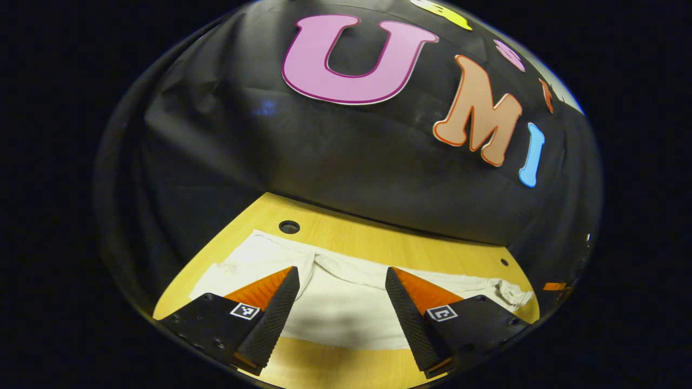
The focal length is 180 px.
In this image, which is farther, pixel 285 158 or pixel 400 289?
pixel 285 158

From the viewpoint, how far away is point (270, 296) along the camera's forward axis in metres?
0.09

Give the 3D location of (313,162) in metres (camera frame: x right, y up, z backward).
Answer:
(-0.058, 0.071, -0.302)

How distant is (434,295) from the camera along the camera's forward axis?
8.8 cm

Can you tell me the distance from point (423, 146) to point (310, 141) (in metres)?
0.18

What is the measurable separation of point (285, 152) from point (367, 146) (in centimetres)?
14.9

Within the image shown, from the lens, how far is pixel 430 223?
1.131ft

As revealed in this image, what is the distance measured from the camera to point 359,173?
29.9cm

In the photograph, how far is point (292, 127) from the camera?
258mm

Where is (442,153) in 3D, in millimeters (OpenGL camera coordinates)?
(160, 84, -247)

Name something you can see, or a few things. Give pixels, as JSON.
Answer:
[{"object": "pale trousers", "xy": [346, 299]}]

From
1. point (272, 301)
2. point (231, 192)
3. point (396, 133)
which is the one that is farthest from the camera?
point (231, 192)

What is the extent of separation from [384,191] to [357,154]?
0.09 m

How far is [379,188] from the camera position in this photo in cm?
31.2

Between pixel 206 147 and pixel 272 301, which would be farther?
pixel 206 147

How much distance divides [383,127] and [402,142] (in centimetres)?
4.0

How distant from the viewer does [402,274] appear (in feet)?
0.39

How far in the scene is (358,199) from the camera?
339mm
